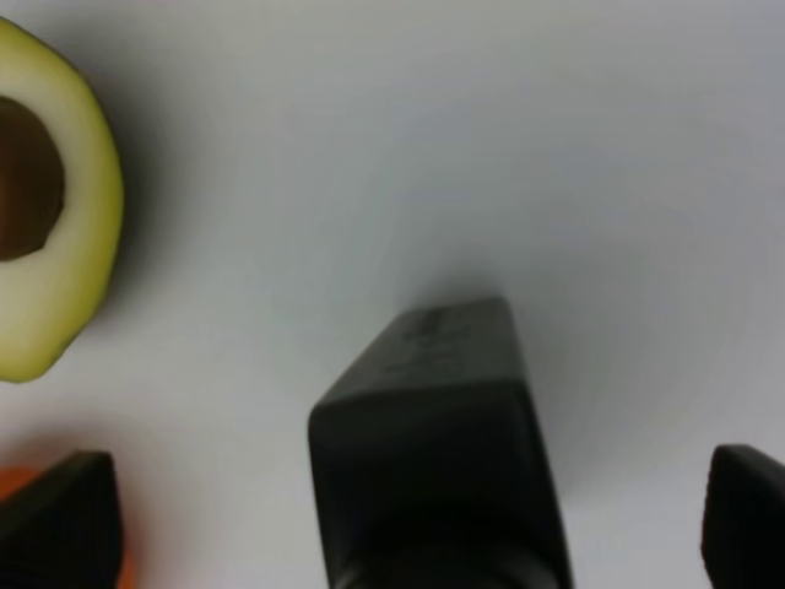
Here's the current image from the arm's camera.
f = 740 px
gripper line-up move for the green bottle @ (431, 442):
0.001 m right, 0.017 m up
